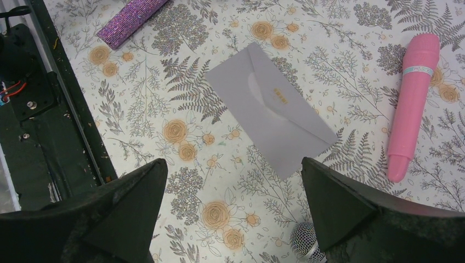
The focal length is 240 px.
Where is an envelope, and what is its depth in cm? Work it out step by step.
Pixel: (291, 135)
Edge pixels: (243, 128), (295, 89)
Size in the image = sqrt((295 - 243)^2 + (128 - 89)^2) = 65 px
Actual size ≈ 10.8 cm
Distance from the camera = focal length * actual size / size in the image = 240 * 10.8 / 65 = 39.9 cm
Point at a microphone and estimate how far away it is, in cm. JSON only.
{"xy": [421, 53], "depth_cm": 35.1}
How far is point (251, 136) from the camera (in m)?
0.375
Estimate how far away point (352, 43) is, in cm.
40.8
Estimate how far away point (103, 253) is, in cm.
7.9
